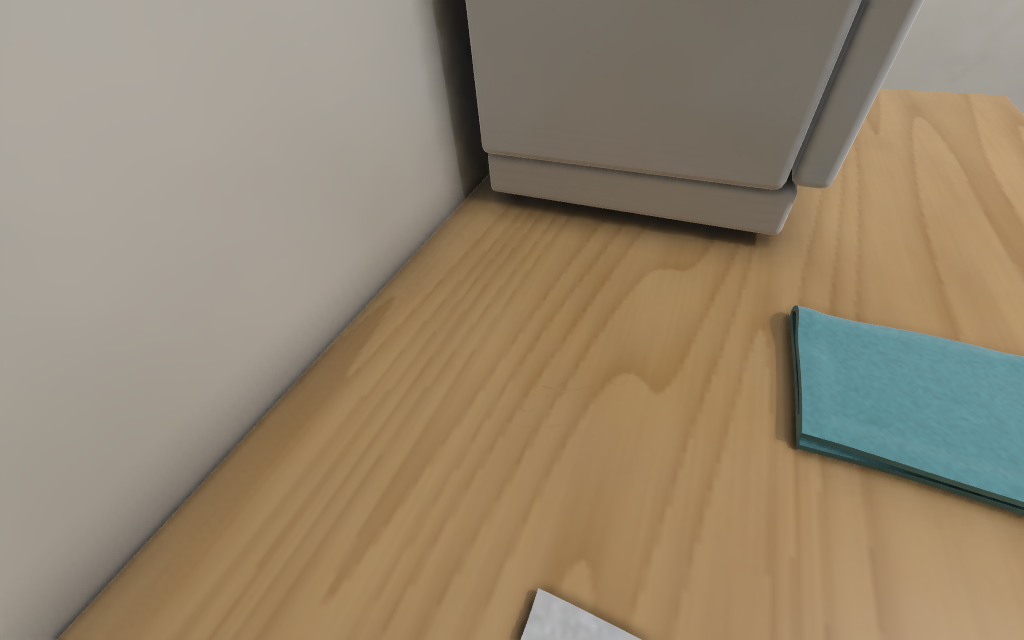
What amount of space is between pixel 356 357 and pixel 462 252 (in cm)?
14.6

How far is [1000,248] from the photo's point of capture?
1.218ft

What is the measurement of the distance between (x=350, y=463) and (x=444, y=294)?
0.16 m

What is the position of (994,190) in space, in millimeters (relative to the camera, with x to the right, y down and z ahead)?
(484, -130, 433)

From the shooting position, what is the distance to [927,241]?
0.38 meters

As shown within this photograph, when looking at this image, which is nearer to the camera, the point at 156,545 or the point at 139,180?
the point at 139,180

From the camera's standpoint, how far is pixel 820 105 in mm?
315

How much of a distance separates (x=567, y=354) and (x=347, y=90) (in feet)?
0.80

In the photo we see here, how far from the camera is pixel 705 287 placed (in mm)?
361

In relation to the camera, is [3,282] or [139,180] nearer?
[3,282]

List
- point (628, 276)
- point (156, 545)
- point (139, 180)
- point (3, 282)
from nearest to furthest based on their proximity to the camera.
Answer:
1. point (3, 282)
2. point (139, 180)
3. point (156, 545)
4. point (628, 276)

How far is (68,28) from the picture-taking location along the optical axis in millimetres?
168

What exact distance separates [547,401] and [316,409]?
6.29 inches

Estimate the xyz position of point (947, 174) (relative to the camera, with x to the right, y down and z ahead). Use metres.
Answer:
(0.463, -0.155, 0.459)

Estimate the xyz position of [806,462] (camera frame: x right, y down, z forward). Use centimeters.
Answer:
(17.1, 8.3, 25.1)

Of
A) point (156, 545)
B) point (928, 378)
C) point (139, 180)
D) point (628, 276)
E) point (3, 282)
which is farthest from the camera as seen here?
point (628, 276)

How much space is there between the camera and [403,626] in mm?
208

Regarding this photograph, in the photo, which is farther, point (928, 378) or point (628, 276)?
point (628, 276)

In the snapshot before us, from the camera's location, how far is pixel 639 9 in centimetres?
30.6

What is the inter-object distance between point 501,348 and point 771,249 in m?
0.26

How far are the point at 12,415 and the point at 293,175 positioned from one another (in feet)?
0.58

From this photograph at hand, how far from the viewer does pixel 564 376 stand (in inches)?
12.03

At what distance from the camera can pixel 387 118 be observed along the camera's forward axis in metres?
0.34
